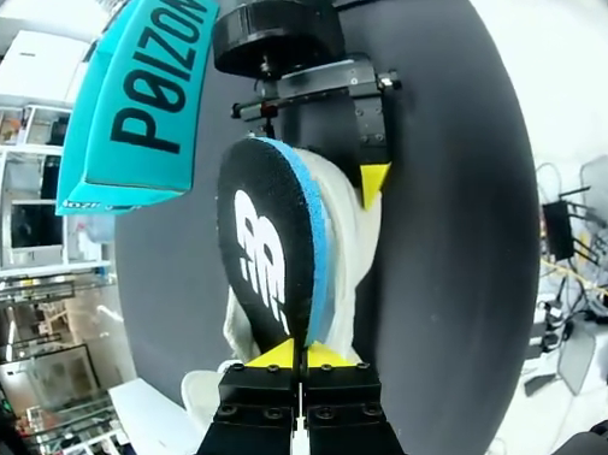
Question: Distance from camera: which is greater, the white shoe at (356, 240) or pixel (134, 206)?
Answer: pixel (134, 206)

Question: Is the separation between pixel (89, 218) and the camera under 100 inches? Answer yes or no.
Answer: yes

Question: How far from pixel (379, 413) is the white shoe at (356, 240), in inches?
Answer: roughly 4.4 inches

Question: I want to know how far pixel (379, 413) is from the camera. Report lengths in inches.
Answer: roughly 2.5 inches

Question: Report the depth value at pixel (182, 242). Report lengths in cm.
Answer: roughly 33.5 centimeters

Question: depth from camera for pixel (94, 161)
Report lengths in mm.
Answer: roughly 196 millimeters

